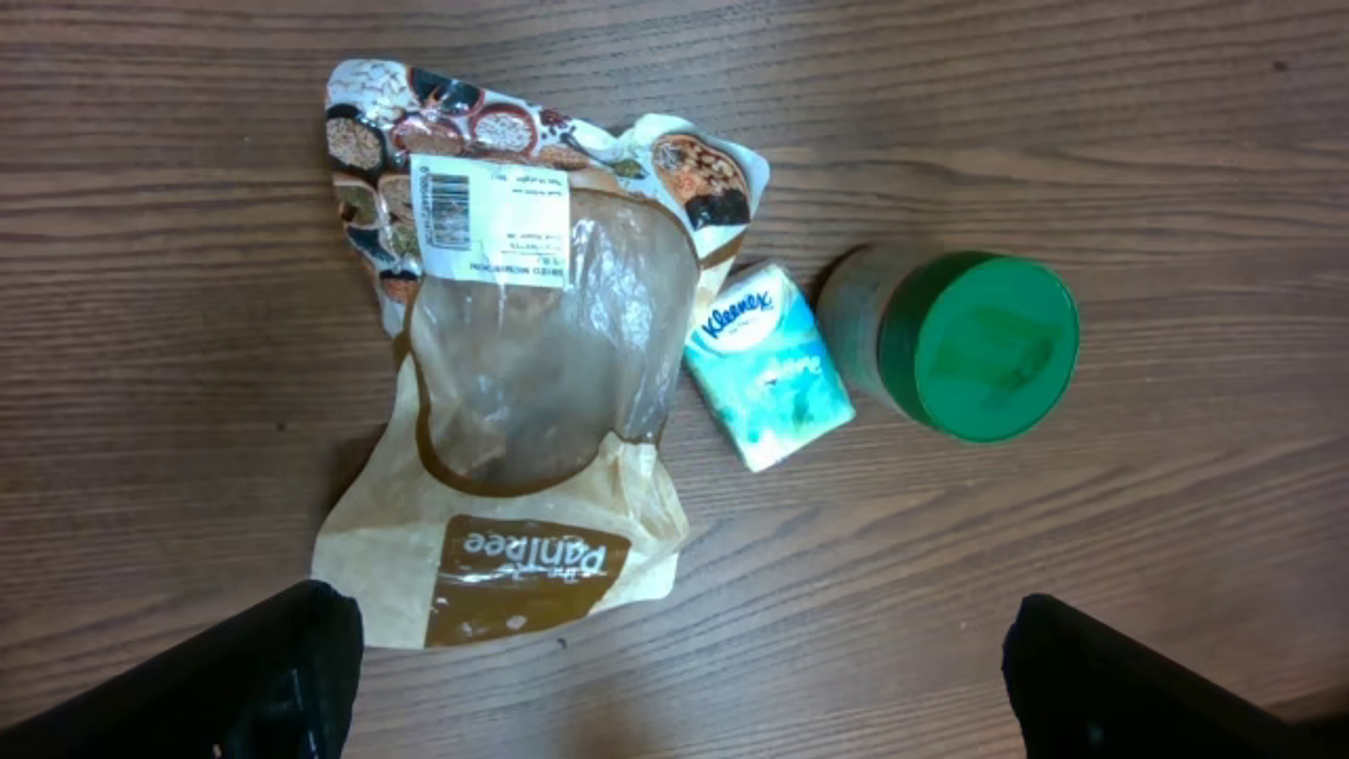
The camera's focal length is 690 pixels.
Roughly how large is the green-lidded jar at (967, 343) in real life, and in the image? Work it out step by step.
Real size ≈ 9.7 cm
Opposite edges: (817, 314), (1074, 365)
Apparent size = √((1074 - 817)² + (365 - 314)²) = 262 px
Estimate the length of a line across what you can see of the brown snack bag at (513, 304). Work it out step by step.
Real size ≈ 20.4 cm
Opposite edges: (446, 643), (551, 112)
Apparent size = √((551 - 446)² + (643 - 112)²) = 541 px
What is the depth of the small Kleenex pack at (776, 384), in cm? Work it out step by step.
Real size ≈ 7.3 cm
Opposite edges: (722, 291), (810, 442)
Apparent size = √((810 - 722)² + (442 - 291)²) = 175 px
Distance from the camera = focal length · real size / apparent size = 690 · 7.3 / 175 = 28.8 cm
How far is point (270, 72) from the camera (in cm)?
23.9
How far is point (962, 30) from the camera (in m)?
0.291
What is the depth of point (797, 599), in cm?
34.2
